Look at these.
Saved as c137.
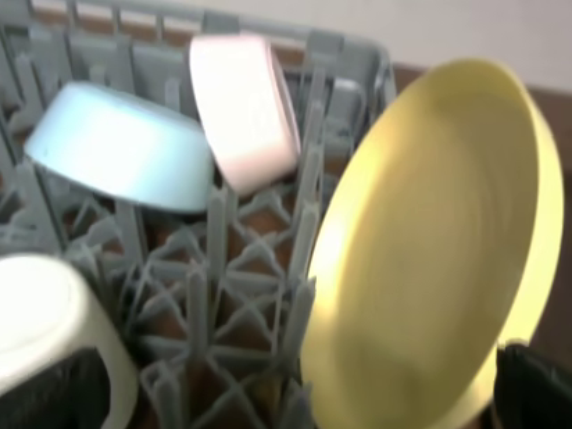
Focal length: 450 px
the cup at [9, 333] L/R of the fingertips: Left.
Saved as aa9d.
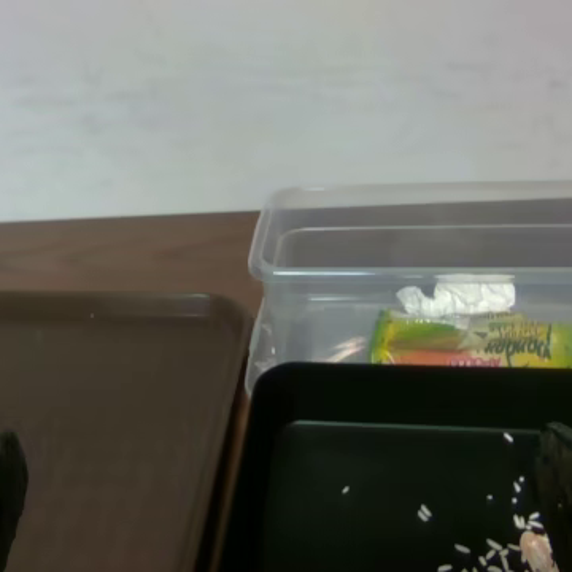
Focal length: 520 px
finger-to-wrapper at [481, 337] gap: 0.264 m.
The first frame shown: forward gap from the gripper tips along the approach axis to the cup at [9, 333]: 0.056 m.
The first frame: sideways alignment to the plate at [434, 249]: 0.067 m right.
